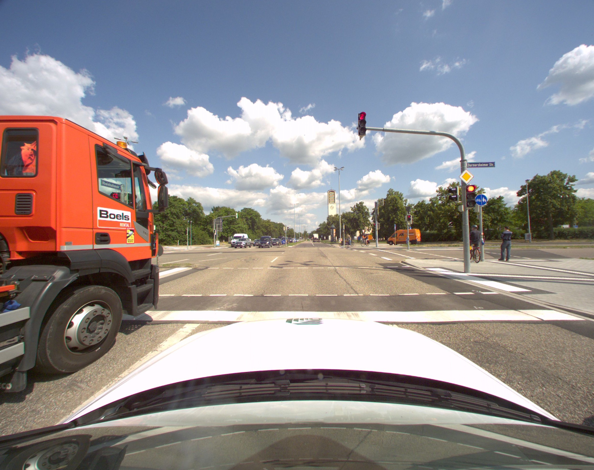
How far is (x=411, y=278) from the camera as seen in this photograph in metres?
7.58

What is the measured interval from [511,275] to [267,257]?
12.3m

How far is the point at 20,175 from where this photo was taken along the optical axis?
2.09 meters

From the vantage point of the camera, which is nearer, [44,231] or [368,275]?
[44,231]

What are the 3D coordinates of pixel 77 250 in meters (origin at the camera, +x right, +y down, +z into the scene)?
(-2.67, 0.20, 2.65)

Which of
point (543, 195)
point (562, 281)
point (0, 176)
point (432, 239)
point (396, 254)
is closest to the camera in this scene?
point (0, 176)

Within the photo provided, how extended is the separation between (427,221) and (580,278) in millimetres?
44482

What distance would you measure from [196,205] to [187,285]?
6173cm

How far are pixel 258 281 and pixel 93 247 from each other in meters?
4.98

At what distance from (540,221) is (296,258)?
41.4 m

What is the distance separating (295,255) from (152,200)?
12.7 metres

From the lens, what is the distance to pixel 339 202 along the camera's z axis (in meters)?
41.0

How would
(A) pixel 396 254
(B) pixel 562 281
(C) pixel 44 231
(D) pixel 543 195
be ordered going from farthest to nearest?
(D) pixel 543 195 > (A) pixel 396 254 > (B) pixel 562 281 > (C) pixel 44 231

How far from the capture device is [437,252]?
56.1 ft

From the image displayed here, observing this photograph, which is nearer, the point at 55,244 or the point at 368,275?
the point at 55,244

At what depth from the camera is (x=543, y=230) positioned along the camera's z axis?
1335 inches

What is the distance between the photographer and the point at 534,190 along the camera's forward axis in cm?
3202

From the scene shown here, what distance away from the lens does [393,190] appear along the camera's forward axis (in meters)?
55.9

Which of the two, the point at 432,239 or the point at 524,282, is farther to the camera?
the point at 432,239

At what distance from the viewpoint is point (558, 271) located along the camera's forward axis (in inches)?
314

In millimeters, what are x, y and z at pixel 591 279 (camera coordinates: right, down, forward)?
(8695, 1340, 6653)

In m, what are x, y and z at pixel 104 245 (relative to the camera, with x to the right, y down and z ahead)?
(-2.59, 0.15, 2.92)

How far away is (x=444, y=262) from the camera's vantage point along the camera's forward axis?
11151 millimetres
